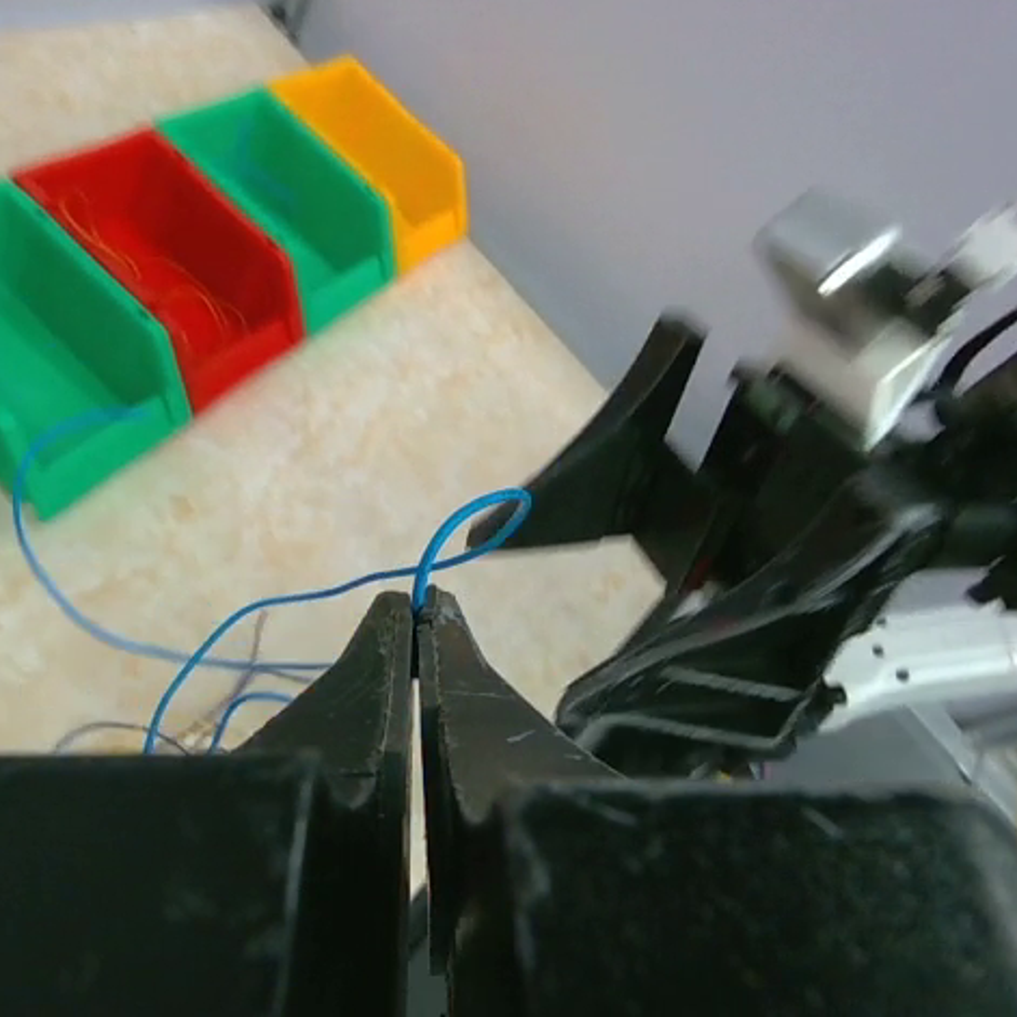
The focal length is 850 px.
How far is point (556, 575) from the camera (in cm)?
67.0
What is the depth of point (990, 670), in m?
0.496
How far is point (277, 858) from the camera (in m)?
0.034
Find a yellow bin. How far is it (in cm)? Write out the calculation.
Pixel: (337, 98)
Edge pixels: (324, 65), (448, 242)
Apparent size = sqrt((448 - 324)**2 + (242 - 65)**2) = 216 px
Actual size ~ 18.4 cm
Distance = focal length * actual size / apparent size = 850 * 18.4 / 216 = 72.4 cm
